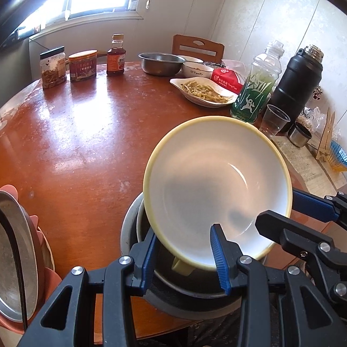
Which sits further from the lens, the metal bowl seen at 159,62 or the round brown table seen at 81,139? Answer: metal bowl
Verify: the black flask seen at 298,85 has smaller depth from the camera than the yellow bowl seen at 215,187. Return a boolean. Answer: False
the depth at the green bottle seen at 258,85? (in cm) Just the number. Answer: 28.6
